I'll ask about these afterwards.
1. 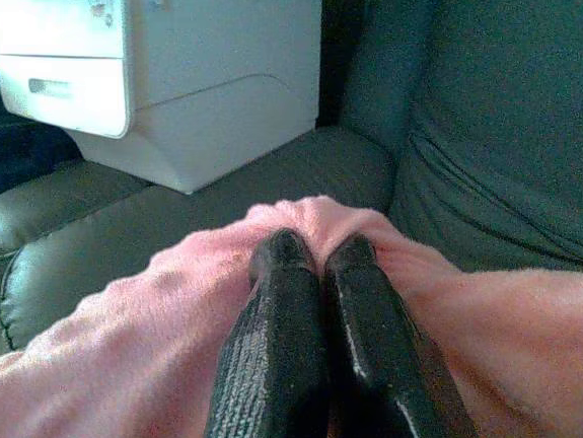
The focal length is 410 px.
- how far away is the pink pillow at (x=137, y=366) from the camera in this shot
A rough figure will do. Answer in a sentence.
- It's 9 centimeters away.
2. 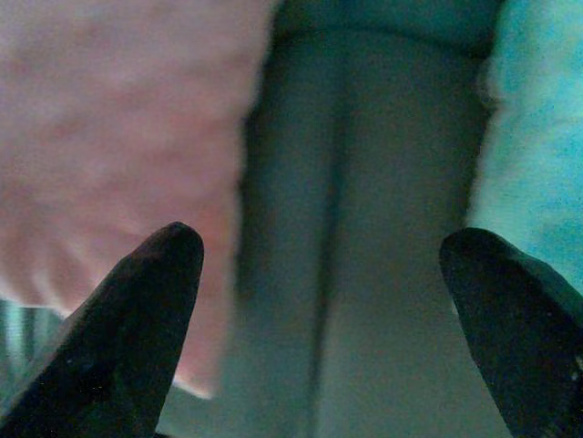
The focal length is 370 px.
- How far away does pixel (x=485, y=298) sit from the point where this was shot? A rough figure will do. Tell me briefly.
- About 8 centimeters from the camera.
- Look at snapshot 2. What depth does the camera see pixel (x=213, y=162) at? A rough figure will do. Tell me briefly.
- About 17 centimeters from the camera.
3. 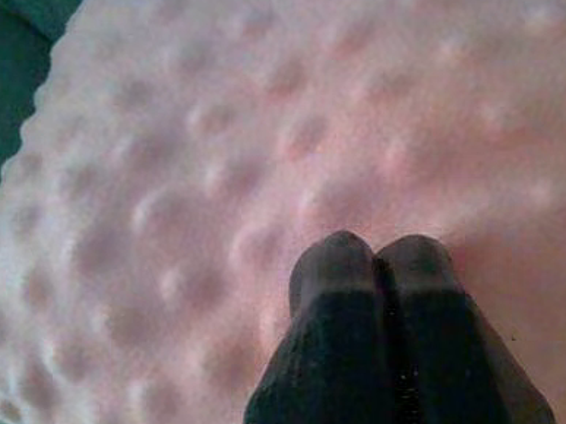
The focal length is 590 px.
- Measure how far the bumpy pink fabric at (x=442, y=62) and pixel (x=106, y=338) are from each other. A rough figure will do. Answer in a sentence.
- I get 10 centimeters.
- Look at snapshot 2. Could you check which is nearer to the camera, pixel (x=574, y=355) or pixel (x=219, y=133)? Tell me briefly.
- Should be pixel (x=574, y=355).
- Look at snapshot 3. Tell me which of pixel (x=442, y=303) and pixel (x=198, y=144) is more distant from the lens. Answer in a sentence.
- Pixel (x=198, y=144) is further away.
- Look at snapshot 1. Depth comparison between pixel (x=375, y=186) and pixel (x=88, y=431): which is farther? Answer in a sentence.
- Pixel (x=375, y=186) lies farther out.
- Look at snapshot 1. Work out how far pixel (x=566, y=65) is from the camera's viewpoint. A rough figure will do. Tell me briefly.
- 45 centimeters from the camera.
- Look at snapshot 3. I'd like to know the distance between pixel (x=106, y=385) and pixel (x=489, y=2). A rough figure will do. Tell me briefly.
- About 12 centimeters.
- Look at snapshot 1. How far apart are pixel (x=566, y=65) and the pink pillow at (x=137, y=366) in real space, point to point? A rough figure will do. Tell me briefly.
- About 52 centimeters, straight-line.
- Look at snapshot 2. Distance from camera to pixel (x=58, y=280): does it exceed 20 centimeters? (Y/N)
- N.
